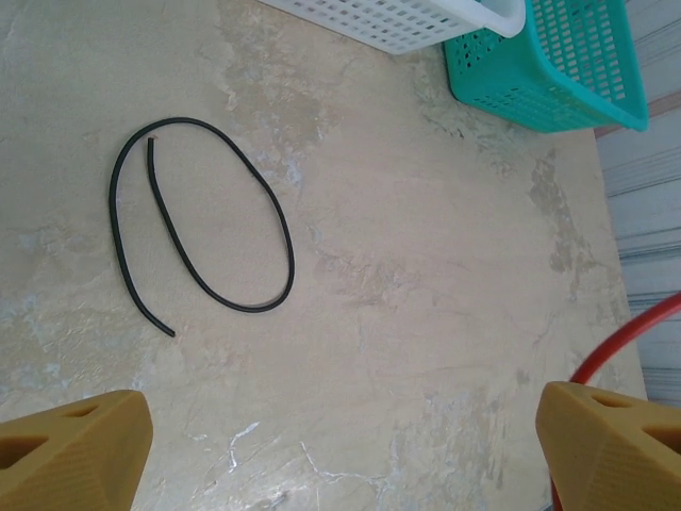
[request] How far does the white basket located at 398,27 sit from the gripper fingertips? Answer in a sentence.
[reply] The gap from the gripper tips to the white basket located at 398,27 is around 30.7 cm.
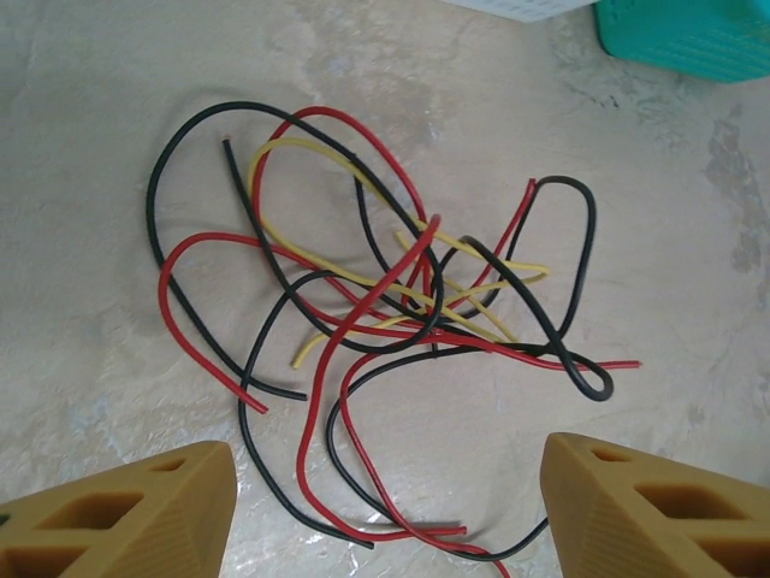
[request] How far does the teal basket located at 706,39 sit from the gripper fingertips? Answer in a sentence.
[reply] The gap from the gripper tips to the teal basket located at 706,39 is around 36.7 cm.
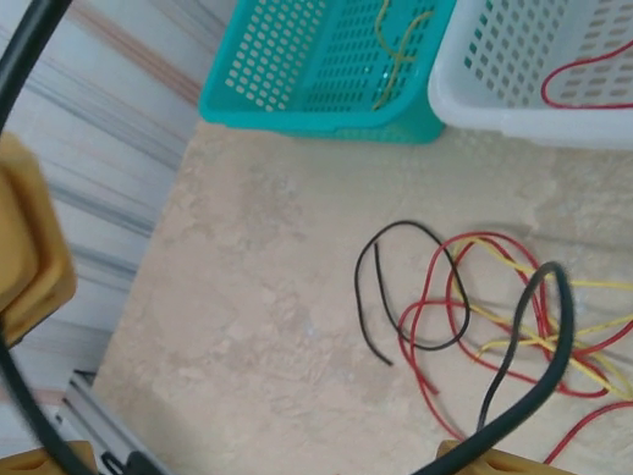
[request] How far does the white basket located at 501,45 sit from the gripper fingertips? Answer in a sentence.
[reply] The gap from the gripper tips to the white basket located at 501,45 is around 36.3 cm.
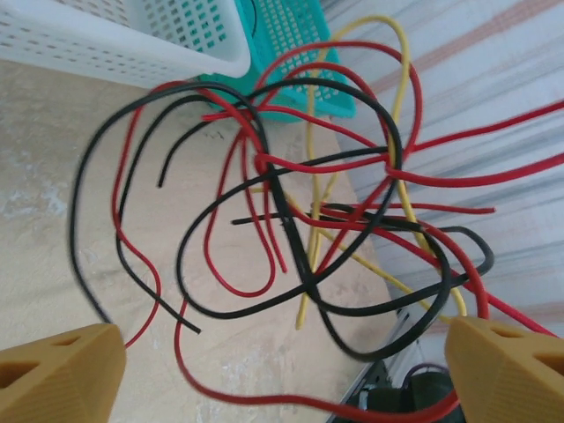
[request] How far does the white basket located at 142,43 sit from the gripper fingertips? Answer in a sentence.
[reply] The gap from the gripper tips to the white basket located at 142,43 is around 21.3 cm.
